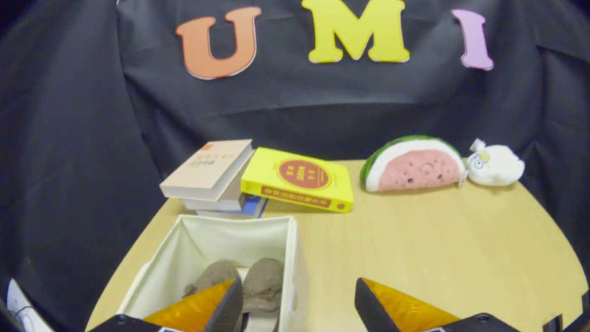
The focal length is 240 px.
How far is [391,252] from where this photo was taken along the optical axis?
396mm

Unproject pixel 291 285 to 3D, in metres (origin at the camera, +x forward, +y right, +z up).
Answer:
(0.200, -0.005, -0.133)

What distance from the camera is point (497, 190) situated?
52.0cm

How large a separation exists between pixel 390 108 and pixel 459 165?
360 millimetres

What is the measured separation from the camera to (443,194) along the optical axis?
54.9 centimetres

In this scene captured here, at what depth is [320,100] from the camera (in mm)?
799

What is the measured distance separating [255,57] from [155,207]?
0.852 meters

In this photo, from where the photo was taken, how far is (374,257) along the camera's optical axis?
15.31 inches

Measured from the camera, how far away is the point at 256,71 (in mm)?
778

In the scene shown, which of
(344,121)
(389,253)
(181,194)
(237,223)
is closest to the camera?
(237,223)

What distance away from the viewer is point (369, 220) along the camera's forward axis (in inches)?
19.55

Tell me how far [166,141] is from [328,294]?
3.004ft

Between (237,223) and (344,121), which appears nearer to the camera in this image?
(237,223)

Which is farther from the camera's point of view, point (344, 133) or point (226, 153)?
point (344, 133)

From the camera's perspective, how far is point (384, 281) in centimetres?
33.2

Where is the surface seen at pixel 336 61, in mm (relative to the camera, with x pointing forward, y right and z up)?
(734, 140, 420)

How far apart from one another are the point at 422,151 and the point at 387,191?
16.1 centimetres

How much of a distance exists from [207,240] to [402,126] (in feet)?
2.549

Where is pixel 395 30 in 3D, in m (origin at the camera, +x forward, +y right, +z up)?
(0.643, 0.344, 0.562)

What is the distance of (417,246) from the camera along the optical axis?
39.6 centimetres

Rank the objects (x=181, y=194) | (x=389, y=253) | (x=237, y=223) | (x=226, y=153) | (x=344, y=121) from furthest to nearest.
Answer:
(x=344, y=121), (x=226, y=153), (x=181, y=194), (x=389, y=253), (x=237, y=223)

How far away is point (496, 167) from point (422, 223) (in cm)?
32.7

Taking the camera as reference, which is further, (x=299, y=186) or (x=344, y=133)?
(x=344, y=133)
